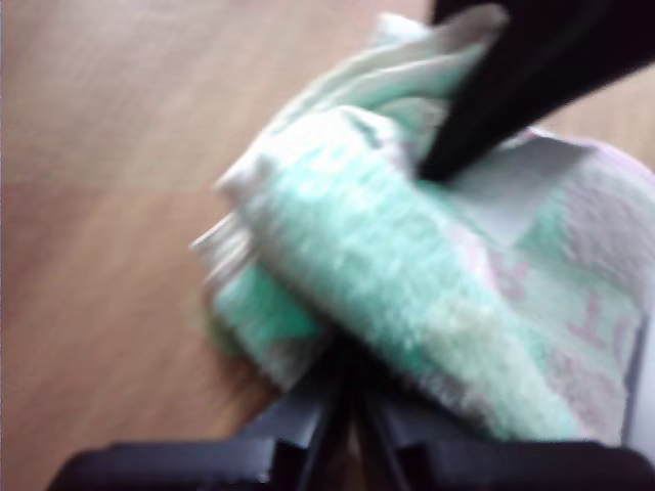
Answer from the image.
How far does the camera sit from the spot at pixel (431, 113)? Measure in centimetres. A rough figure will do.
14 centimetres
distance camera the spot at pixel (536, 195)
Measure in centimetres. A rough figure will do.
14 centimetres
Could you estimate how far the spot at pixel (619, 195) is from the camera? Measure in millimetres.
143 millimetres
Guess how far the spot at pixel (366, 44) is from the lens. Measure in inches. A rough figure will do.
7 inches
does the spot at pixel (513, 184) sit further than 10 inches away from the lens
No
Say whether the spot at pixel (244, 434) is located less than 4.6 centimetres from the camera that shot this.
No
